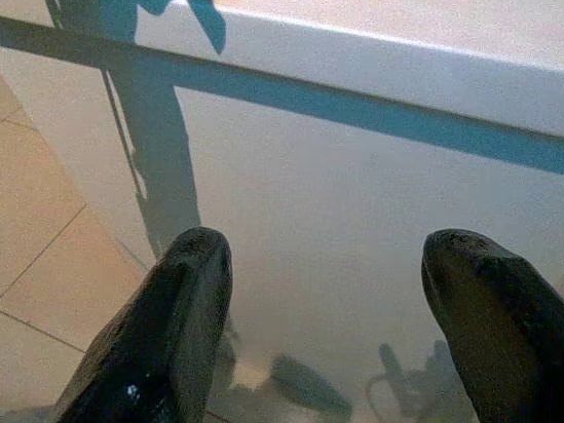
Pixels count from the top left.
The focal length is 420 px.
<question>Estimate the extra distance from the camera to the point at (69,73) compared with the point at (477,127).
Options: 0.07 m | 0.14 m</question>
<answer>0.14 m</answer>
<question>Distance to the point at (498,17) exceeds distance to the point at (480,371) by how much?
Options: 0.14 m | 0.28 m</question>
<answer>0.14 m</answer>
<question>Compute the norm of the vector from the point at (80,76) to the point at (480,371).
Options: 0.62 m | 0.40 m | 0.25 m</question>
<answer>0.40 m</answer>
<question>How far into the scene is the point at (385,370), counting from the camera?
Options: 0.17 m | 0.57 m | 0.31 m | 0.09 m</question>
<answer>0.57 m</answer>
<question>Find the depth of the point at (431,126).
Options: 0.18 m | 0.35 m | 0.25 m</question>
<answer>0.25 m</answer>
<question>What's the z-distance of the point at (80,76) from the camera?
Options: 2.37 m | 1.28 m | 0.37 m | 0.69 m</question>
<answer>0.37 m</answer>
